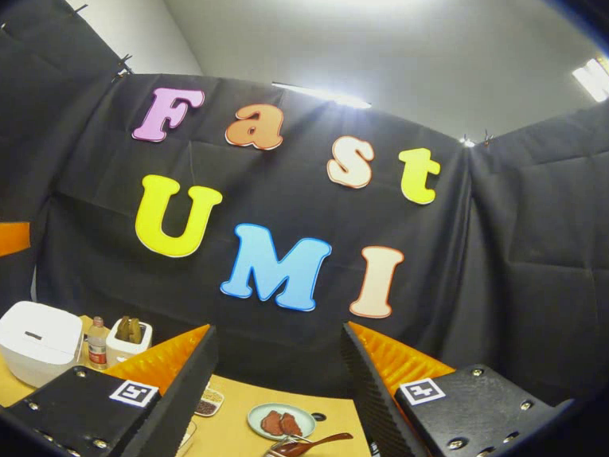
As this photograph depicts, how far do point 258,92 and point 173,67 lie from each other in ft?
6.299

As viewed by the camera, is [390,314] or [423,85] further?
[423,85]

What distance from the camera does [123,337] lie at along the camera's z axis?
1.772 ft

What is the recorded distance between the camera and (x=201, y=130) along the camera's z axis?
92.5cm

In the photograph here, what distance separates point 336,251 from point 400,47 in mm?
2215

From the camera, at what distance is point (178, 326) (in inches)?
32.43

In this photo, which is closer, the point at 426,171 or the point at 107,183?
the point at 107,183

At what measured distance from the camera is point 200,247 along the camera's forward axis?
34.36 inches

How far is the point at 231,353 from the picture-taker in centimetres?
84.0

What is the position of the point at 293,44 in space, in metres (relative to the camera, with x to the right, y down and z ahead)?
(-0.049, -2.047, 1.904)

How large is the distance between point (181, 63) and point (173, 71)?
0.519ft

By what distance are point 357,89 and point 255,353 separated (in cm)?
287.2

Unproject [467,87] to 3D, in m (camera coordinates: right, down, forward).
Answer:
(1.713, -1.577, 1.807)

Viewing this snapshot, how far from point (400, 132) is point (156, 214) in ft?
3.716

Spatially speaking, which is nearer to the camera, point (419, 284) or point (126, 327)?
point (126, 327)

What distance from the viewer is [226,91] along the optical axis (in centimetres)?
96.8

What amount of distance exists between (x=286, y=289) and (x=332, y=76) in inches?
100.28

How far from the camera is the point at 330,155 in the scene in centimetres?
98.8

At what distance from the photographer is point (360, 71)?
211.3 centimetres

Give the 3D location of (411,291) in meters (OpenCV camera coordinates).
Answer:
(0.431, 0.286, 0.934)

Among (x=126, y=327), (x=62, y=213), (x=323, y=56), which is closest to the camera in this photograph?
(x=126, y=327)

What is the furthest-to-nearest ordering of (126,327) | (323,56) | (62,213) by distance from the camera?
(323,56) → (62,213) → (126,327)

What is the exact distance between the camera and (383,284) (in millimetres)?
932
